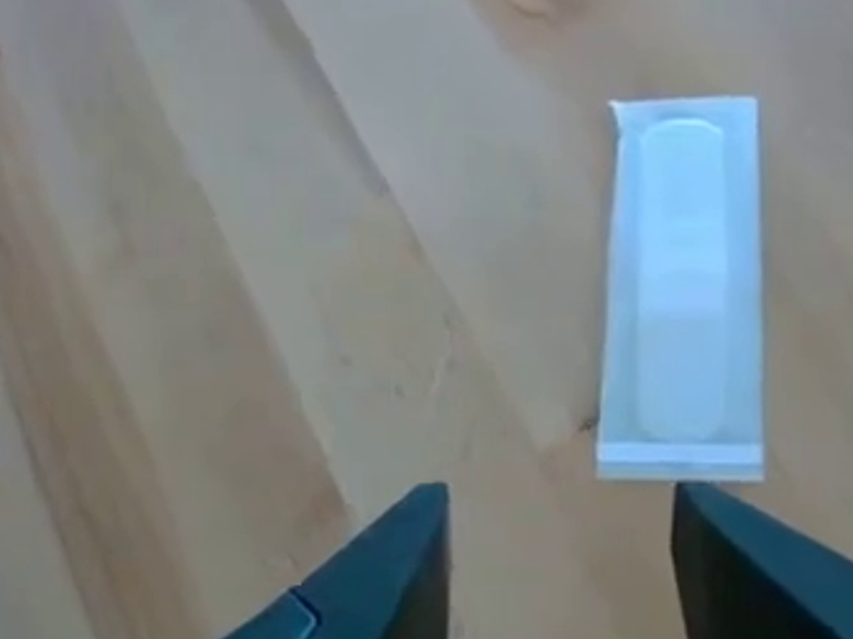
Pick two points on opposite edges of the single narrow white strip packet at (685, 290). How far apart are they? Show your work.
Real span ≈ 3.5 cm
Endpoints: (603, 290), (764, 290)
Span in pixels = 764 − 603 = 161 px
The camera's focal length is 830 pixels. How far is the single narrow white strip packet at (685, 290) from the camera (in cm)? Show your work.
Depth = focal length × real span ÷ span in pixels = 830 × 3.5 ÷ 161 = 18.0 cm
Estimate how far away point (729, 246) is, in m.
0.185
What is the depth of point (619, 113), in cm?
20.0
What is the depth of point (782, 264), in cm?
18.1
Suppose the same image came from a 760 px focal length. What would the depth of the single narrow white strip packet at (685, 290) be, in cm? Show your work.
Depth = focal length × real span ÷ span in pixels = 760 × 3.5 ÷ 161 = 16.5 cm
